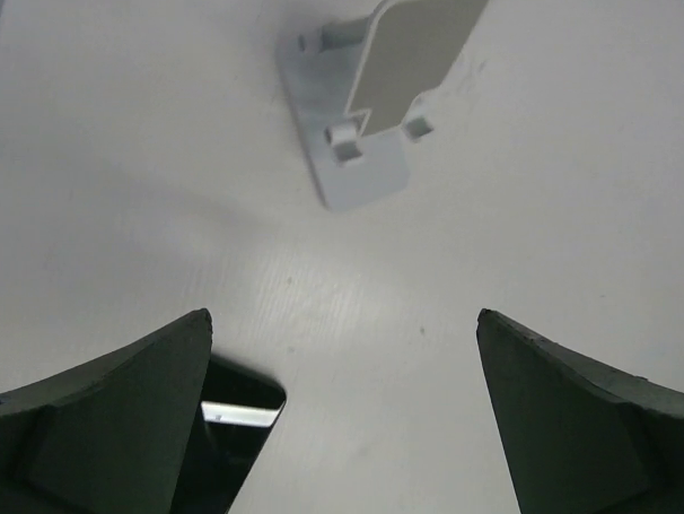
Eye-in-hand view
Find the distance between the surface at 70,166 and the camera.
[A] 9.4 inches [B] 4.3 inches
A
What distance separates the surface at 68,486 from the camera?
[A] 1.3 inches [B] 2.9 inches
B
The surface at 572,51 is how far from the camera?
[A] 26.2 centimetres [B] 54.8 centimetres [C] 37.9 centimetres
C
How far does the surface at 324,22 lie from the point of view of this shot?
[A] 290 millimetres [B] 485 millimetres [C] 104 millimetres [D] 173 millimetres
A
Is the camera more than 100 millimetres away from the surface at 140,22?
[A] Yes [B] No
A
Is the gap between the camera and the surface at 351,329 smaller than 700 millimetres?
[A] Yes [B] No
A
